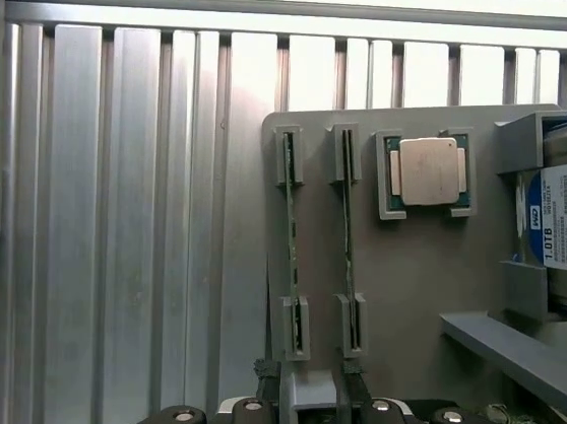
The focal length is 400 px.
**Question:** What's the z-distance of the grey holder plate located at [414, 279] from the camera?
**Answer:** Roughly 268 mm from the viewpoint.

**Question:** How far back from the lens is the silver processor located at [428, 170]?
**Answer:** Its depth is about 256 mm.

**Question:** Checking: how far is the spot at [296, 350] from my camera right now?
**Answer:** The depth is 244 mm.

**Question:** i need the depth for the spot at [113, 5]
**Answer:** The spot at [113, 5] sits about 278 mm away.

**Question:** Using depth, how far is the spot at [338, 70] from the grey holder plate located at [414, 279]?
**Answer:** Roughly 153 mm.

**Question:** I want to know how far the spot at [126, 151] is from the camera.
**Answer:** I'd say 276 mm.

**Question:** Please tell me the depth of the spot at [63, 9] as seen from the camera.
**Answer:** 276 mm from the camera.

**Question:** Quick check: how far is the spot at [63, 9] from the silver processor located at [428, 170]?
**Answer:** That's roughly 268 mm.

